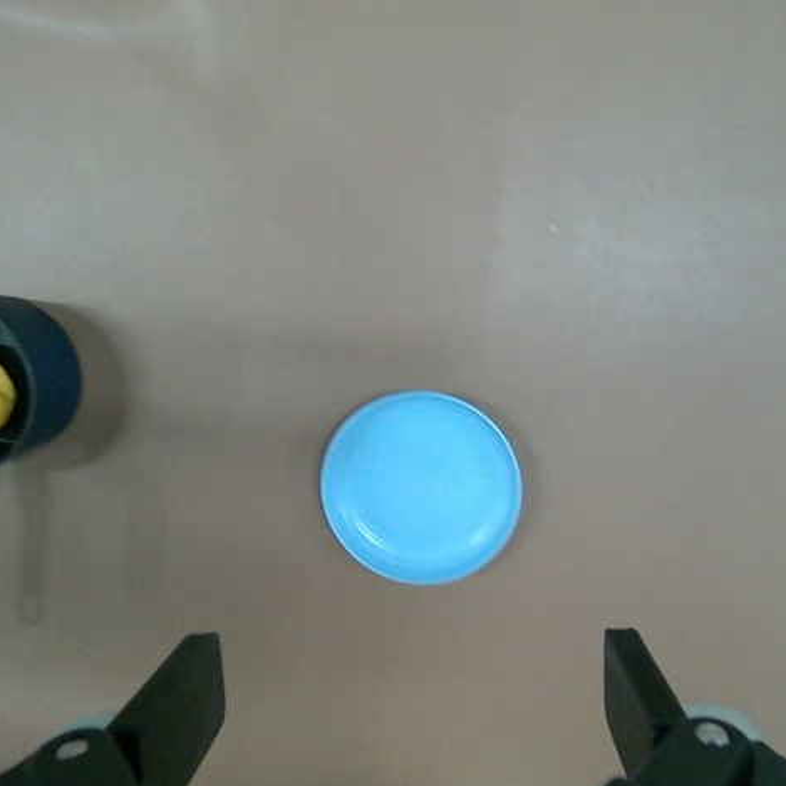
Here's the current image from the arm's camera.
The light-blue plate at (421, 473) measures 20 cm across.
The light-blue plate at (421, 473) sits 66 cm from the camera.
